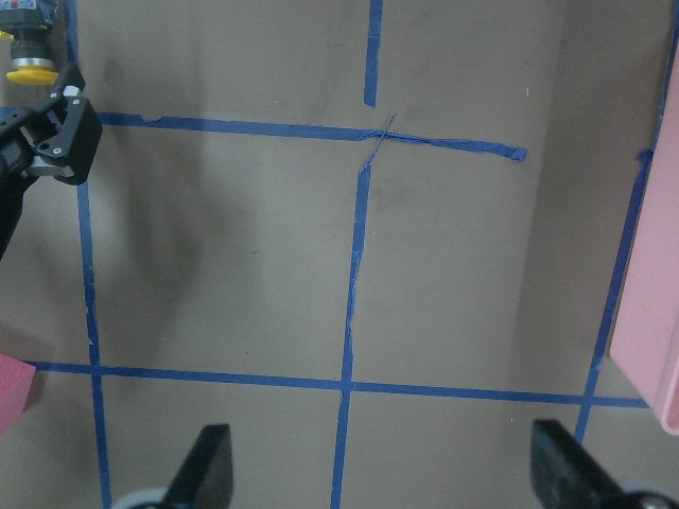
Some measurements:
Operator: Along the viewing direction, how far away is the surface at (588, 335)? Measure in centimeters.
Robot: About 46.0 centimeters
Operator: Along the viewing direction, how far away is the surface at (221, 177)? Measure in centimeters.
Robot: About 42.3 centimeters
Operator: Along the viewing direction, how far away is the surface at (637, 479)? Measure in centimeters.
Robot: About 50.3 centimeters
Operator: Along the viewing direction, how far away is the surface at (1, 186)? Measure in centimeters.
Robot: About 29.9 centimeters
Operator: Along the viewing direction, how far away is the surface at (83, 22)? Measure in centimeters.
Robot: About 39.1 centimeters
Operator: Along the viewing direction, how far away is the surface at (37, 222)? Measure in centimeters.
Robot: About 43.5 centimeters
